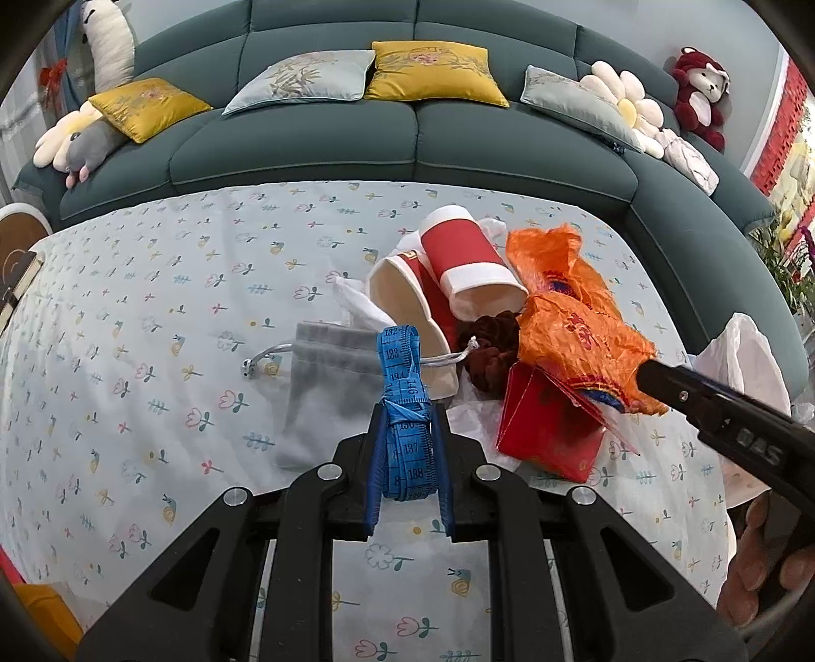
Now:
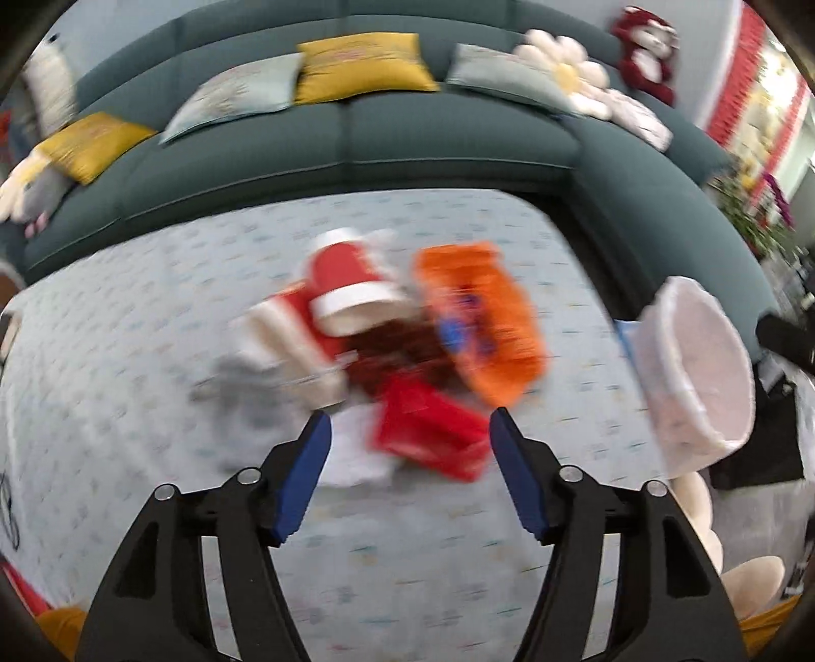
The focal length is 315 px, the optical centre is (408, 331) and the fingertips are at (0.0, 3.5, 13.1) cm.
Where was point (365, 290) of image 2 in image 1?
[494, 271]
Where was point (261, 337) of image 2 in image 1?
[385, 302]
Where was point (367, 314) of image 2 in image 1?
[483, 301]
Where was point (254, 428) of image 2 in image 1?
[340, 416]
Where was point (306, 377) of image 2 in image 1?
[441, 356]
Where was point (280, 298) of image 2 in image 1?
[405, 262]
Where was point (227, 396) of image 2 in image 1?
[300, 375]
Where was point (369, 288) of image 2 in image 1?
[497, 270]
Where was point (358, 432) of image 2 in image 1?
[480, 430]
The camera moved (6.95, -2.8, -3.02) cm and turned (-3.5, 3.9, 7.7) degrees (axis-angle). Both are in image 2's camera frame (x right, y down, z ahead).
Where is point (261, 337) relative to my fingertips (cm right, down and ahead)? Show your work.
Same point in image 1: (385, 302)
Lens distortion: too large to triangulate
Estimated depth ≈ 18.9 cm
Right of the camera ≈ -9.6 cm
Down from the camera ≈ 0.4 cm
From the fingertips = (right, down, depth) - fingertips = (-9.6, 0.4, 18.9) - (0.0, 3.5, 13.1) = (-9.6, -3.1, 5.8) cm
Between the fingers? no
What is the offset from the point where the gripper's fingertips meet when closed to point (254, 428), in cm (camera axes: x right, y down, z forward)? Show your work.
Same point in image 1: (340, 416)
Lens distortion: too large to triangulate
Estimated depth ≈ 20.2 cm
Right of the camera ≈ -11.2 cm
Down from the camera ≈ 7.1 cm
From the fingertips = (right, down, depth) - fingertips = (-11.2, 7.1, 20.2) - (0.0, 3.5, 13.1) = (-11.2, 3.6, 7.1) cm
Between the fingers? no
